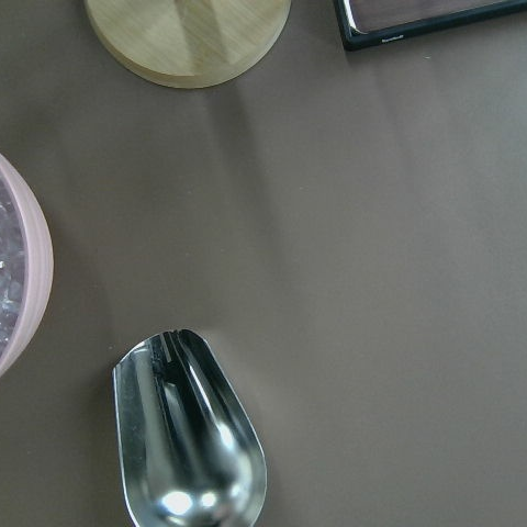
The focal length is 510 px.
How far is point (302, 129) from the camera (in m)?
0.370
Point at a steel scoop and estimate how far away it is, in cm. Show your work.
Location: (192, 456)
Edges: (119, 436), (250, 425)
Span in pixels = √((250 − 119)² + (436 − 425)²) = 131 px
Real span ≈ 9.0 cm
Depth = focal length × real span ÷ span in pixels = 510 × 9.0 ÷ 131 = 35.0 cm
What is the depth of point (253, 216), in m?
0.371
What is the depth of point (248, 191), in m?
0.371
